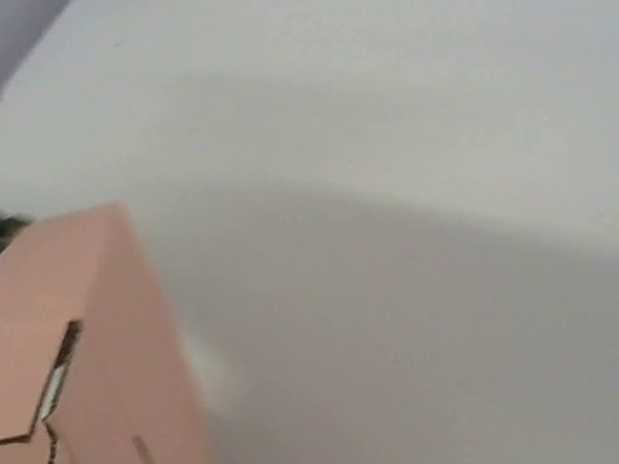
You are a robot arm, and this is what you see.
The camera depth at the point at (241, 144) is 0.478 m.
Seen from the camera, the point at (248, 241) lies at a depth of 0.422 m.
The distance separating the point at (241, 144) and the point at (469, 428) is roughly 0.262 m.
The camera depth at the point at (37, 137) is 0.620 m.
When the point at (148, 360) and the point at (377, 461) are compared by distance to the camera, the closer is the point at (148, 360).
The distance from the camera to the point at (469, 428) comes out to 0.295 m.
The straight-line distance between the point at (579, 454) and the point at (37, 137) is 0.532 m.
